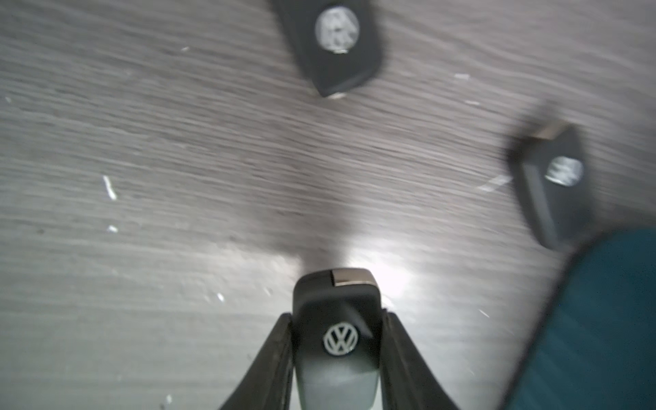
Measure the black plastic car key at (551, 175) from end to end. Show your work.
Actual span: about 6.1 cm
Edge pixels: (539, 130), (568, 239)
Span in the image = sqrt((568 - 539)^2 + (239 - 130)^2) = 113 px
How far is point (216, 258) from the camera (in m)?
0.112
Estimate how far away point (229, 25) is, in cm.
8.7
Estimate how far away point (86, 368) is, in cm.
11.8
